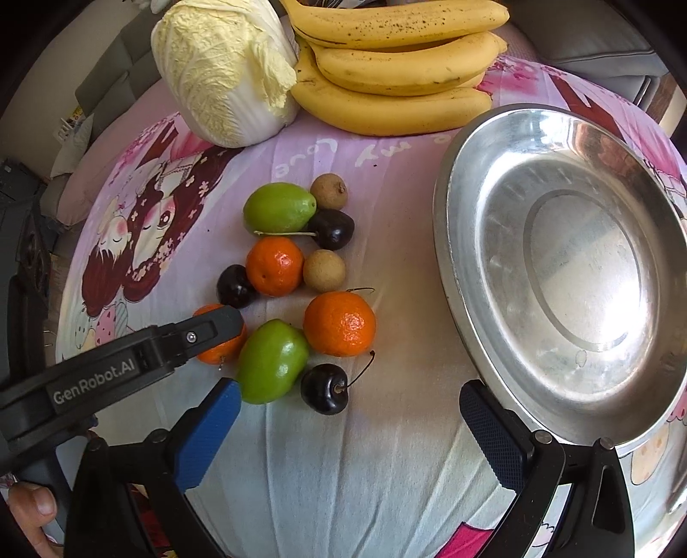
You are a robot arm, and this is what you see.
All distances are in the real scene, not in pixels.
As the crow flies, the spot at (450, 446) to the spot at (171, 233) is 29.5 centimetres.
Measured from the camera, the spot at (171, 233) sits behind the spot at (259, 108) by 5.6 centimetres.
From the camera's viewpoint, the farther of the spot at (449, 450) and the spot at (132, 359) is the spot at (449, 450).
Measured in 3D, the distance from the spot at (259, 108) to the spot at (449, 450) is 27.3 centimetres.
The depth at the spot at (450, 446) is 12.0 centimetres.
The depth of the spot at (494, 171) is 14.4 centimetres.
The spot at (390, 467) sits 12.4 centimetres from the camera.
